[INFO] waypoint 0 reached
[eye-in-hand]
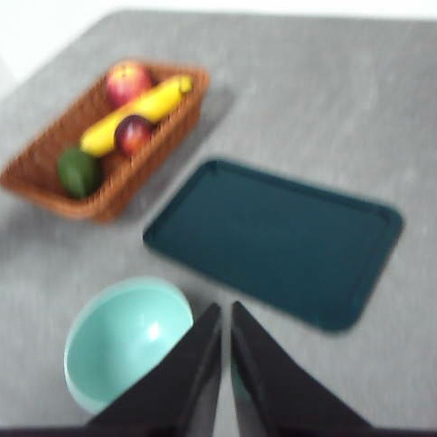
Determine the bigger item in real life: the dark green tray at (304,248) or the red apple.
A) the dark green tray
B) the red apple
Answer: A)
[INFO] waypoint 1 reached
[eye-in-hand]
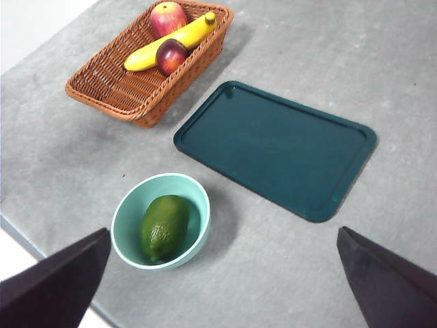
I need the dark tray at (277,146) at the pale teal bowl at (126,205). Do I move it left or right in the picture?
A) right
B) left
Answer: B)
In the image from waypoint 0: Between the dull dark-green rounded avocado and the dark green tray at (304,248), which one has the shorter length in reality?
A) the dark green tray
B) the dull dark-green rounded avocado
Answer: B)
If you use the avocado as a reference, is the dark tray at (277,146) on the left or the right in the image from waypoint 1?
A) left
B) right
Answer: B)
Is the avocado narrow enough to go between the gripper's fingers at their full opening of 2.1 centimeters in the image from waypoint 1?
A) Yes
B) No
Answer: B)
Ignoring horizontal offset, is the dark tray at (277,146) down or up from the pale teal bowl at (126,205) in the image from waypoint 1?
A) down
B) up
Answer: B)
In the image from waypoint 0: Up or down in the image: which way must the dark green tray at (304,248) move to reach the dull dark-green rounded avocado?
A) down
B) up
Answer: B)
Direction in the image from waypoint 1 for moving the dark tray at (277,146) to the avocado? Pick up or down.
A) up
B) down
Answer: B)
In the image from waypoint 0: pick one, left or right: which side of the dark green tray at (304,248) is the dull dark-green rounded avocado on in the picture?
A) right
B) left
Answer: B)
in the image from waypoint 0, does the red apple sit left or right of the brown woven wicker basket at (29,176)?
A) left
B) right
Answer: B)
